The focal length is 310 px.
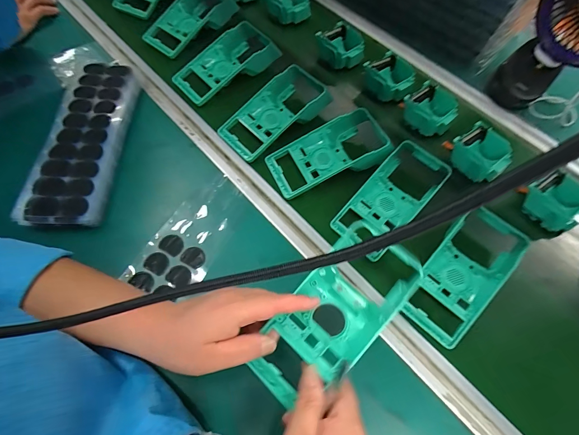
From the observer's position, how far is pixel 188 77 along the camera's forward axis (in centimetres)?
56.6

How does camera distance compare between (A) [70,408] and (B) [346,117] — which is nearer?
(A) [70,408]

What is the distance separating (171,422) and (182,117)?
0.45m

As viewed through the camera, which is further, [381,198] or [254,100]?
[254,100]

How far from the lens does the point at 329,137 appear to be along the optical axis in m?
0.49

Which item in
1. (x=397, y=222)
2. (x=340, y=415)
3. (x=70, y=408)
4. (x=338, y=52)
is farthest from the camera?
(x=338, y=52)

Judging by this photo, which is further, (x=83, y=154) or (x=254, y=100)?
(x=254, y=100)

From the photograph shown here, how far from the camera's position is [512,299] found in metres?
0.43

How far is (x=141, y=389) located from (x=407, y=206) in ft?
1.25

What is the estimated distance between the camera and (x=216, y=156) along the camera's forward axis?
0.48 meters

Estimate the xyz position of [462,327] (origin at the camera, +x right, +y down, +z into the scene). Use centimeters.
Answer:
(20.3, 12.9, 36.6)

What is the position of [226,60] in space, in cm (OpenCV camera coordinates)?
(-11.7, -29.1, 57.9)

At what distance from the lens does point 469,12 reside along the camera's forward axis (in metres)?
0.59

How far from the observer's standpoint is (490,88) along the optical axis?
60.1 cm

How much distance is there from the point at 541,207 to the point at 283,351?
41.4 centimetres

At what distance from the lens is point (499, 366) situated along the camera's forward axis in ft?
1.33

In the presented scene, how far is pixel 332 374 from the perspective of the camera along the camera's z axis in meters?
0.27

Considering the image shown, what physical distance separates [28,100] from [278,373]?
590 millimetres

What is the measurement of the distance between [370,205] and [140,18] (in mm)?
632

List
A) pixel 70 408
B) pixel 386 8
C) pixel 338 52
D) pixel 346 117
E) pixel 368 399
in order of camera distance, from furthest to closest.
pixel 386 8
pixel 338 52
pixel 346 117
pixel 368 399
pixel 70 408

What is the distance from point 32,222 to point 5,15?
0.37 metres

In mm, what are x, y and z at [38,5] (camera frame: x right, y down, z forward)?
(-520, -439, 645)

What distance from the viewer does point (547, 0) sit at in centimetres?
49.4
